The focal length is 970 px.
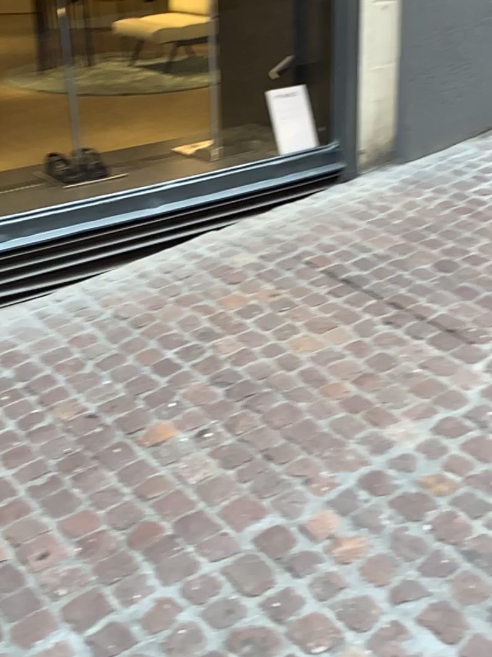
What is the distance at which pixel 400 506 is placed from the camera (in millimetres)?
2433

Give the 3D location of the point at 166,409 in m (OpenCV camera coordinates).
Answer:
(-0.23, 0.24, 2.91)

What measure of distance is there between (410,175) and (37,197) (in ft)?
5.52

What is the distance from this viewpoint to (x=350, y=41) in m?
4.30

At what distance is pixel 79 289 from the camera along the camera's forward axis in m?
3.67

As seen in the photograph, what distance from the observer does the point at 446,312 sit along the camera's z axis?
326 cm

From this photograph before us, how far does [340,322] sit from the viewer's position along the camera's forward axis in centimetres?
327

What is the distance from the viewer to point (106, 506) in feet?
8.33

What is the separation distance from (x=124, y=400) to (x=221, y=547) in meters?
0.75

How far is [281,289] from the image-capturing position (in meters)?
3.52

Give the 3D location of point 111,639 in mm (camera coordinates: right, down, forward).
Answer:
(-285, 656, 2134)

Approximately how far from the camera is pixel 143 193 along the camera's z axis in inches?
159

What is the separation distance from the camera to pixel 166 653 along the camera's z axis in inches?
82.2

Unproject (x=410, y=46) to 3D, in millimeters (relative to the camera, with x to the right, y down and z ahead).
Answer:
(777, -1335, 4502)
